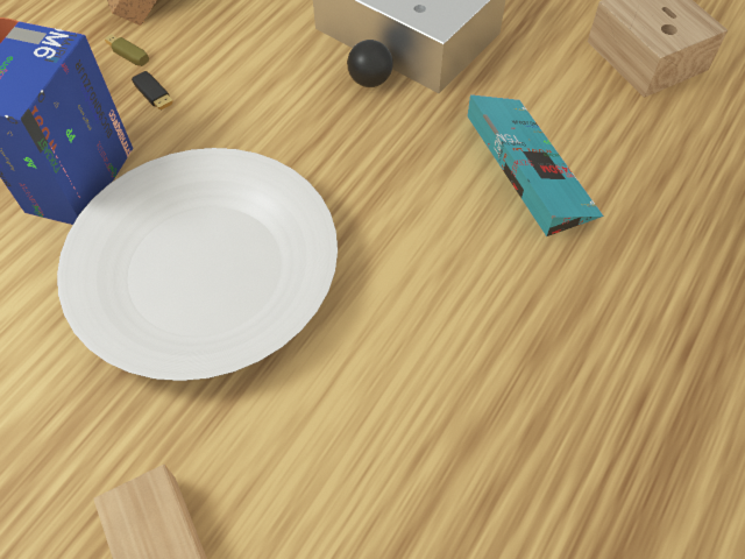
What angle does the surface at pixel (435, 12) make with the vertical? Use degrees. 90
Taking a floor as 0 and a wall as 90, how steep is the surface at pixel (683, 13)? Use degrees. 0
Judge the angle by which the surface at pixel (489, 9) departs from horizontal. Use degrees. 89
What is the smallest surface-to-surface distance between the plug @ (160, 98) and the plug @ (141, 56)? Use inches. 0.5
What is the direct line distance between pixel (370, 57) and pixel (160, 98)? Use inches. 7.3
